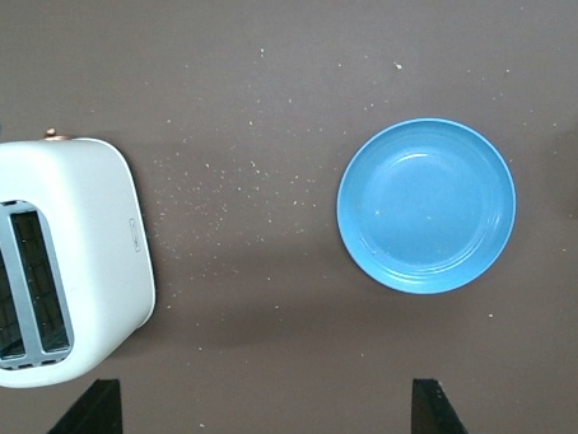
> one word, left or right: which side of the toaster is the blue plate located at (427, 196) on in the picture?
right
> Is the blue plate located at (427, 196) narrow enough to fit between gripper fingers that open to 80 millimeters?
no
